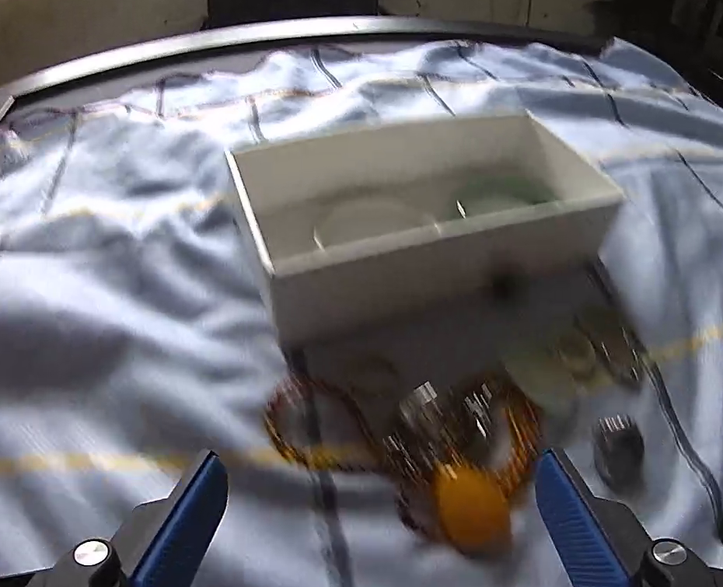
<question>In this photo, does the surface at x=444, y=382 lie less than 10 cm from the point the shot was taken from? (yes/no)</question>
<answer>No</answer>
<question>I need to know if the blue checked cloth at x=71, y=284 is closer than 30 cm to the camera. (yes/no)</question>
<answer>Yes</answer>
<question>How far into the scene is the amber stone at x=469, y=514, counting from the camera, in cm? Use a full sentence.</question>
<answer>By my estimate, the amber stone at x=469, y=514 is 14.7 cm from the camera.</answer>
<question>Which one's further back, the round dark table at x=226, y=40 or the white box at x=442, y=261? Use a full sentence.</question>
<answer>Between the round dark table at x=226, y=40 and the white box at x=442, y=261, the one lying at greater depth is the round dark table.</answer>
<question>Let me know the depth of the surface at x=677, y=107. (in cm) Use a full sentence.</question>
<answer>Along the camera's viewing axis, the surface at x=677, y=107 is 38.9 cm out.</answer>
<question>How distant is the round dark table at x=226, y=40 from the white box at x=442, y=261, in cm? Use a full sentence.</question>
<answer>Between the white box at x=442, y=261 and the round dark table at x=226, y=40, the distance is 42.5 cm.</answer>
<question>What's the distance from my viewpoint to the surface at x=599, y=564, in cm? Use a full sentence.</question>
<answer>The surface at x=599, y=564 is at a depth of 6.9 cm.</answer>
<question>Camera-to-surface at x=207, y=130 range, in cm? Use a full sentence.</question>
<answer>In camera coordinates, the surface at x=207, y=130 has a depth of 30.3 cm.</answer>
